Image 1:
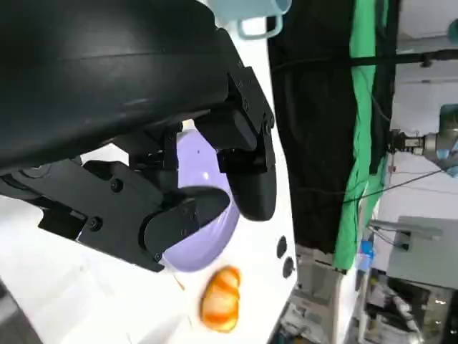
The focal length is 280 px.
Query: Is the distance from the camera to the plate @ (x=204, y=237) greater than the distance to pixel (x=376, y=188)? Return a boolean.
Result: False
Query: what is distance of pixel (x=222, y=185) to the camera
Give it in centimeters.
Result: 45.2
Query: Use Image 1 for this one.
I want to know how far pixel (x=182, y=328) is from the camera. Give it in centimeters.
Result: 40.6
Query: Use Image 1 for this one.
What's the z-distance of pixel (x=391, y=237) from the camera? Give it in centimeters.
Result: 158.6
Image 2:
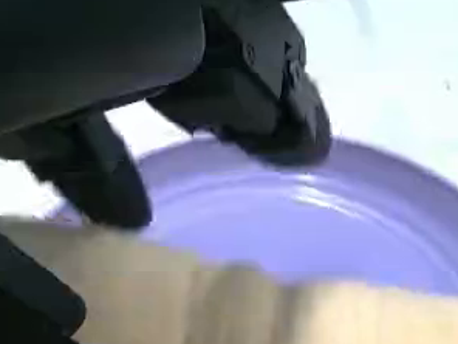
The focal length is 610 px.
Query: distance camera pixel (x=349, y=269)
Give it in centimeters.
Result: 24.8
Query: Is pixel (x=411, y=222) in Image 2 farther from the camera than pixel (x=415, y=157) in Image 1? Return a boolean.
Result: False
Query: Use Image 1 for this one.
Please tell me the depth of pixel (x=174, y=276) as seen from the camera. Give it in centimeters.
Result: 38.4
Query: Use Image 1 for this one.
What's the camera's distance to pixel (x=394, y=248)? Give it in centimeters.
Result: 136.1
